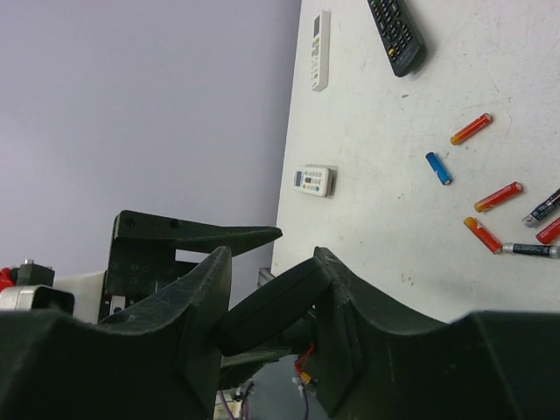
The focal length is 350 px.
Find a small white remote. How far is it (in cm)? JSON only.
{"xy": [311, 179], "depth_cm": 61.8}
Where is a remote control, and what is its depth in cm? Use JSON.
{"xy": [405, 48], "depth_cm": 41.1}
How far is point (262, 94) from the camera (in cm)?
84.2
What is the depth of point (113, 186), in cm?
74.4
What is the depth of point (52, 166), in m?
0.697
